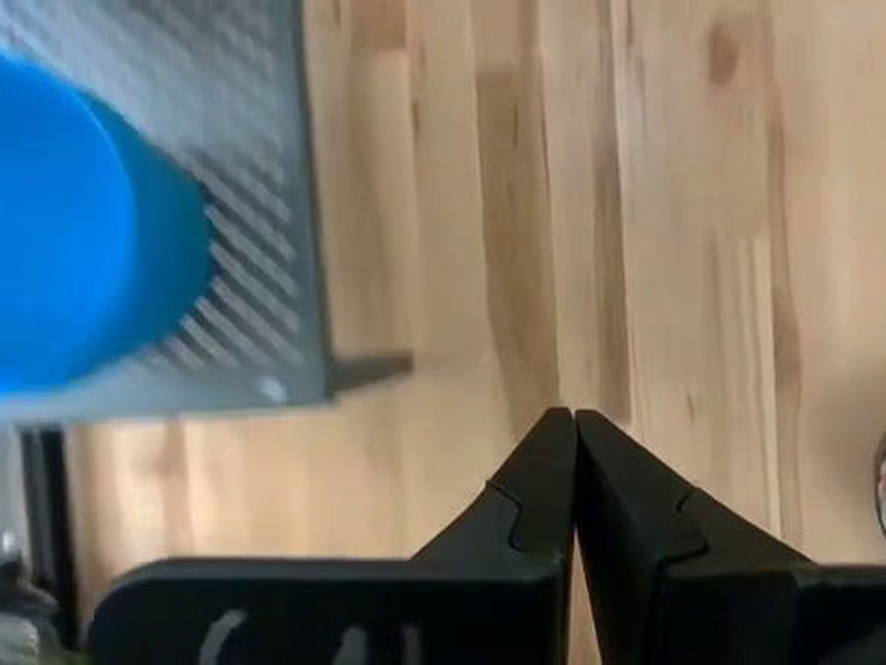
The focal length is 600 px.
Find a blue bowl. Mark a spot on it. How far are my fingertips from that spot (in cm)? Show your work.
Where the fingertips would meet: pixel (582, 442), depth ≈ 11.0 cm
Blue bowl: pixel (69, 220), depth ≈ 22.3 cm
Ahead = object depth − fingertip depth = 22.3 − 11.0 = 11.3 cm
Right of the fingertips ≈ -18.3 cm
Down from the fingertips ≈ -6.3 cm
Total distance = √(ahead² + right² + down²) = √(11.3² + (-18.3)² + (-6.3)²) = 22.4 cm
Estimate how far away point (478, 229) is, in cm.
39.0
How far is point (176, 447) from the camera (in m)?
0.420
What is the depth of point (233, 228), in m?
0.264
